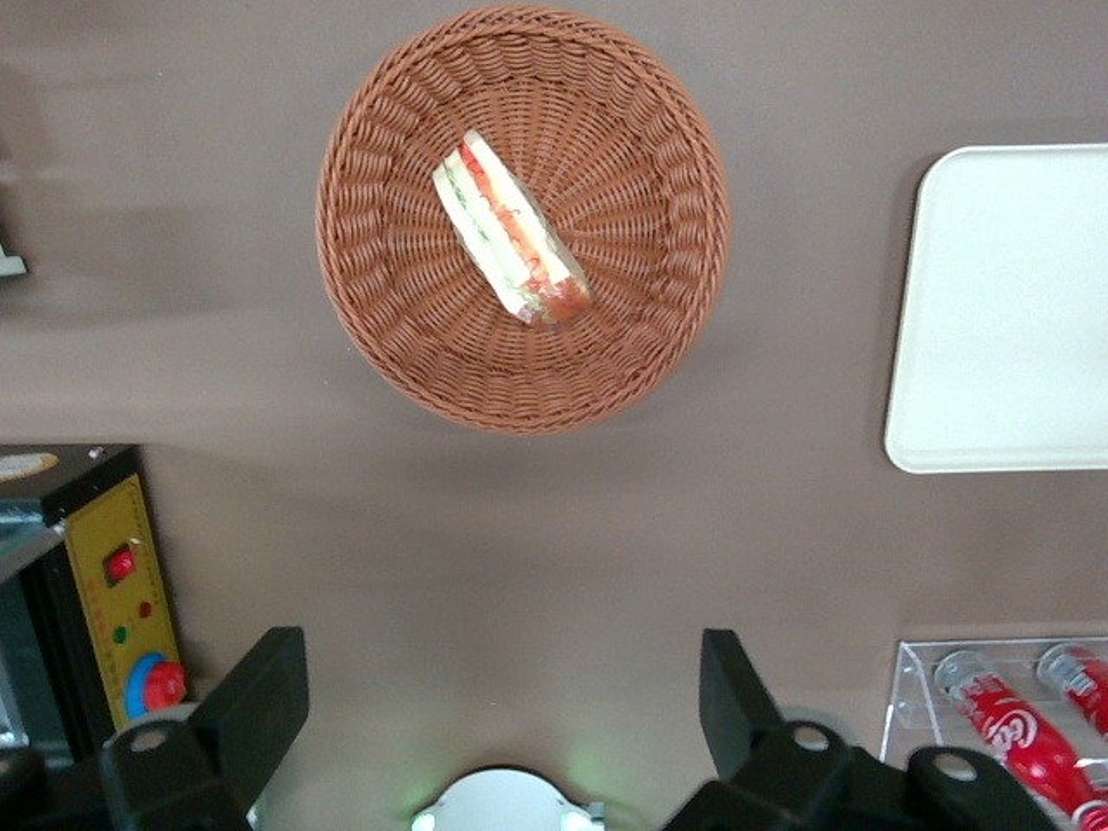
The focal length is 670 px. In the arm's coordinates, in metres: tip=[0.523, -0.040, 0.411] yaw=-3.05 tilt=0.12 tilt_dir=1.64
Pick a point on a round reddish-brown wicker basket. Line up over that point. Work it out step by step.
Round reddish-brown wicker basket: at (594, 125)
Spot straight below the gripper: (541, 350)
Error right in the picture: about 0.042 m
Error up in the picture: about 0.168 m
Picture right, in the arm's axes = (cos(yaw), sin(yaw)) = (cos(-3.05), sin(-3.05)) = (-0.996, -0.091)
Picture up, in the arm's axes = (-sin(yaw), cos(yaw)) = (0.091, -0.996)
Move = error right * picture right + error up * picture up = 0.042 * (-0.996, -0.091) + 0.168 * (0.091, -0.996) = (-0.027, -0.171) m
Goal = tip + move = (0.523, -0.040) + (-0.027, -0.171) = (0.496, -0.211) m
Length of the move = sqrt((-0.027)^2 + (-0.171)^2) = 0.173 m
Lined up before the move (within 0.02 m)? 0.173 >= 0.02, so no
